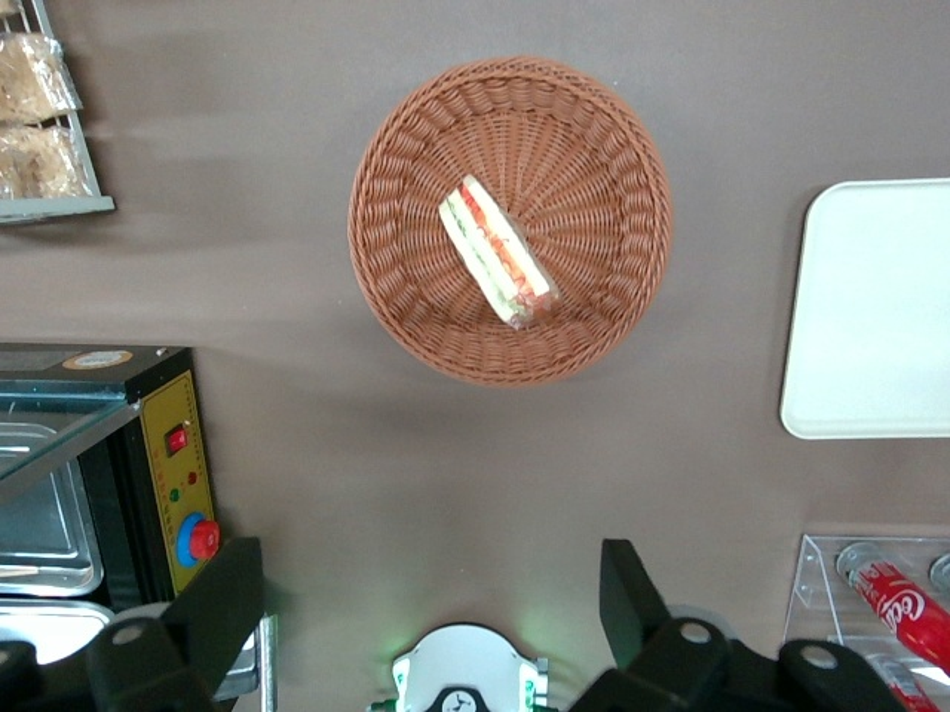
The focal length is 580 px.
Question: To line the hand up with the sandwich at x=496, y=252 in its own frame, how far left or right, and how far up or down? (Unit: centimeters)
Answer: 2.9 centimeters right / 9.1 centimeters up.

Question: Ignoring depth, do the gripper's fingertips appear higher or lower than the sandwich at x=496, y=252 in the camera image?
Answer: Lower.

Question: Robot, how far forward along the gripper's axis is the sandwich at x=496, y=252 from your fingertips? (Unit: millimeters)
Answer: 349 millimeters.

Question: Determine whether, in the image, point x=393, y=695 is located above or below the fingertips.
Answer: Below.

